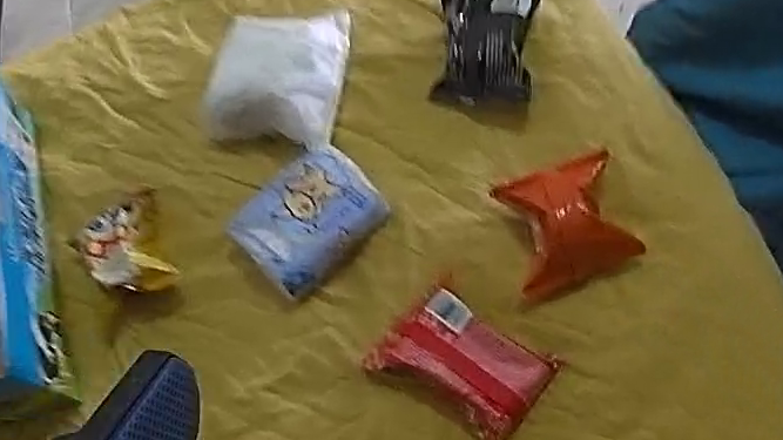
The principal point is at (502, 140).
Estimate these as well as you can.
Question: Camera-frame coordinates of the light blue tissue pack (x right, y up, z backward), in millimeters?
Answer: (-121, -51, -454)

